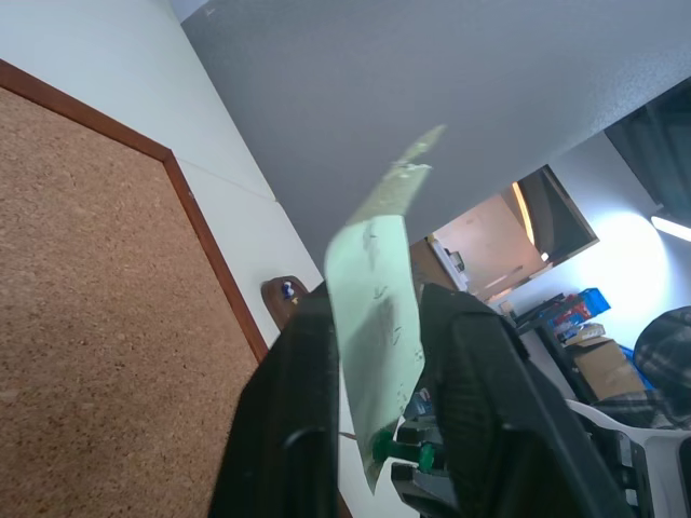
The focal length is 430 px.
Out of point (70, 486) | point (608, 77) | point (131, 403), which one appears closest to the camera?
point (70, 486)

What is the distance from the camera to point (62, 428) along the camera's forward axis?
129mm

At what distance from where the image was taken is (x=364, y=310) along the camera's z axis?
8.7cm

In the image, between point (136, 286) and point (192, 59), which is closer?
point (136, 286)

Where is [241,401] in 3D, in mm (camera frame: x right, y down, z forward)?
(-17, 23, 69)

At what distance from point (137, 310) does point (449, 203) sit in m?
0.587

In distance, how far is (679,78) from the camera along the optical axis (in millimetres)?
626

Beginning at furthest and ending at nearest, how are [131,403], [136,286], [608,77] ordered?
[608,77], [136,286], [131,403]

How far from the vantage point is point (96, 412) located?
14.3cm

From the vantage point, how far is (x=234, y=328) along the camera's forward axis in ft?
0.860

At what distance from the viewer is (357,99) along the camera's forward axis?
691 millimetres

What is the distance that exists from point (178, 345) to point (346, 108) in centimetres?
58.0

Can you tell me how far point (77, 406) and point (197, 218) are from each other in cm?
17.6

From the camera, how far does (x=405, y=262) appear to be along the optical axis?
0.098 metres

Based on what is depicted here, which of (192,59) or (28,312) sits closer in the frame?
(28,312)

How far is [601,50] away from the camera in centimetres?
63.0

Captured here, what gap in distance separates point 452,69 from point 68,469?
0.701 metres

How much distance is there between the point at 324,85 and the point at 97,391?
0.647 m

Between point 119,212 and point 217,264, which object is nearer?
point 119,212

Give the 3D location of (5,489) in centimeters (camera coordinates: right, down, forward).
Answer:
(-8.8, 5.8, 10.7)

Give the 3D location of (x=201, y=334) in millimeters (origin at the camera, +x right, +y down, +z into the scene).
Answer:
(-77, 38, 224)

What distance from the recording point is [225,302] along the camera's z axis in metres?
0.270

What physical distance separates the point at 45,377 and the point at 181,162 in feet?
0.798
